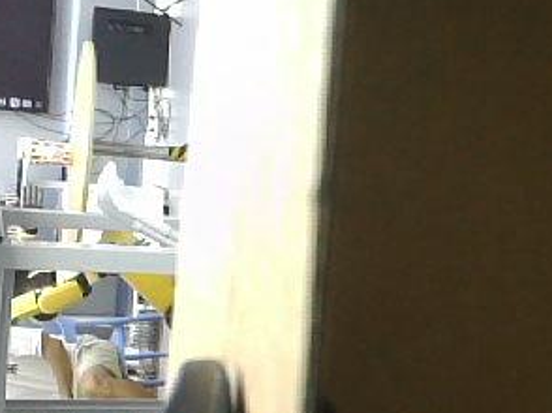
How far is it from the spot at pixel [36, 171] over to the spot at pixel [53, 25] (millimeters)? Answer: 821
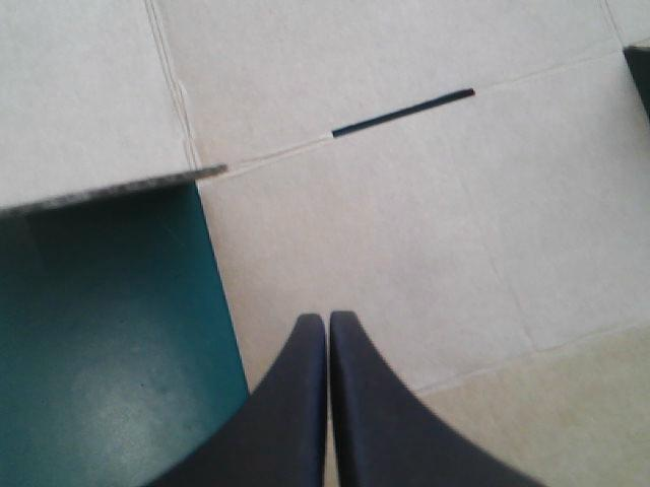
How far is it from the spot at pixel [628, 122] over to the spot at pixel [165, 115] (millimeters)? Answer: 189
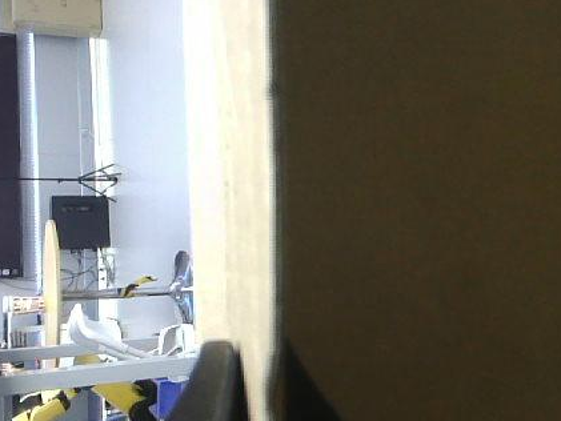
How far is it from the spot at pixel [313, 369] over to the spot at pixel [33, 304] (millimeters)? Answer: 4893
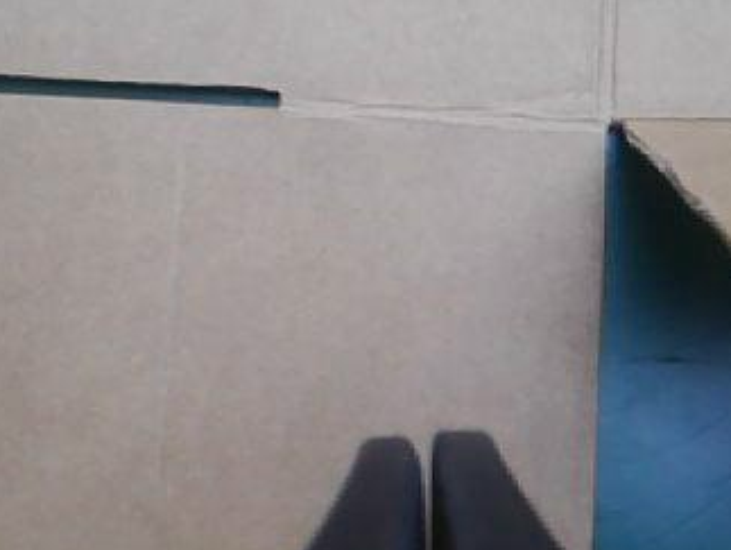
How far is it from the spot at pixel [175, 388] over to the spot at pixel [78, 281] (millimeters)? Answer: 26
